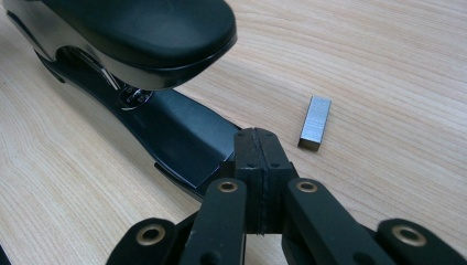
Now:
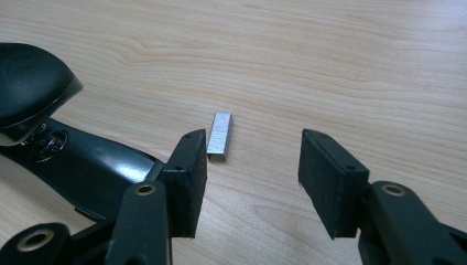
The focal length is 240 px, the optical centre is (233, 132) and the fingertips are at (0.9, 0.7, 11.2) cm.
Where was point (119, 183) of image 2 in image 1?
[202, 148]
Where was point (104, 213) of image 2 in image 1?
[183, 174]
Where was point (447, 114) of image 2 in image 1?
out of view
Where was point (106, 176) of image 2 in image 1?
[188, 136]
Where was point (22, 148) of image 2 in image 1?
[111, 91]
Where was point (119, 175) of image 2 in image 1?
[202, 139]
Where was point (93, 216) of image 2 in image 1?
[172, 175]
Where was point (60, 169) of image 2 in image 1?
[143, 121]
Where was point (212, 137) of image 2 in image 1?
[307, 122]
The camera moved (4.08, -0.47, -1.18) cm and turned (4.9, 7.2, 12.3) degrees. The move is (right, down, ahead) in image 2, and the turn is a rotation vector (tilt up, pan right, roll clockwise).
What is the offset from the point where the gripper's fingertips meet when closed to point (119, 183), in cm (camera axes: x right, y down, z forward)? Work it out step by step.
In image 1: (202, 148)
Lens distortion: small
With the camera's turn undone = (202, 148) rotated by (-4.9, -7.2, -12.3) degrees = (177, 179)
Disparity in x = 177 - 119 = 58 px
Pixels from centre = 177 - 233 = -56 px
Depth = (focal length * move right - pixels from centre * move ahead) / disparity = (240 * 4.08 - (-56) * (-1.18)) / 58 = (979.2 - 66.08) / 58 = 913.12 / 58 = 15.7 cm
Right of the camera = (x - centre x) * depth / focal length = (119 - 233) * 15.7 / 240 = -7.5 cm
Down from the camera = (y - centre y) * depth / focal length = (183 - 132) * 15.7 / 240 = 3.3 cm
Offset = (right, down, depth) - fingertips = (-7.5, 3.3, 15.7) - (0.9, 0.7, 11.2) = (-8.4, 2.6, 4.5) cm
Would the fingertips close on that exact spot? no
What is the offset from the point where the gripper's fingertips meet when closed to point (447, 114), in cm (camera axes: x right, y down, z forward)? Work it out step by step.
In image 1: out of view, so can't triangulate
Depth: about 16.4 cm
Right of the camera: about 14.8 cm
Down from the camera: about -1.2 cm
Offset = (right, down, depth) - fingertips = (14.8, -1.2, 16.4) - (0.9, 0.7, 11.2) = (13.9, -1.9, 5.2) cm
Would the fingertips close on that exact spot? no
